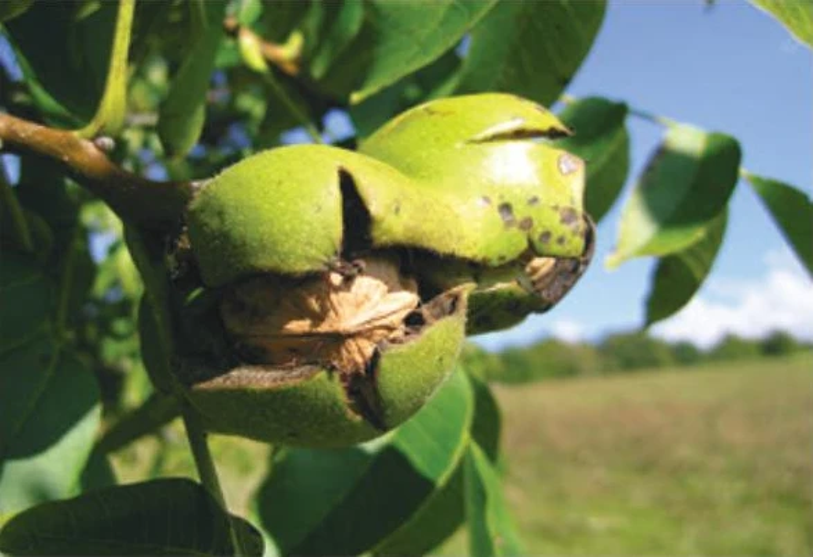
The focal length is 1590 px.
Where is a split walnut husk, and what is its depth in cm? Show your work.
Location: (327, 356)
Endpoints: (189, 392), (463, 320)
Apparent span = sqrt((463 - 189)**2 + (392 - 320)**2) = 283 px
Physical span ~ 5.2 cm
Depth = focal length * physical span / apparent span = 1590 * 5.2 / 283 = 29.2 cm
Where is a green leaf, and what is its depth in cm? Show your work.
Location: (677, 194)
Endpoints: (611, 268), (725, 135)
Apparent span = sqrt((725 - 611)**2 + (268 - 135)**2) = 175 px
Physical span ~ 4.5 cm
Depth = focal length * physical span / apparent span = 1590 * 4.5 / 175 = 40.9 cm
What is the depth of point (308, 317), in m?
0.295
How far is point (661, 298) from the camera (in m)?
0.419
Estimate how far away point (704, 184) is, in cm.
41.4
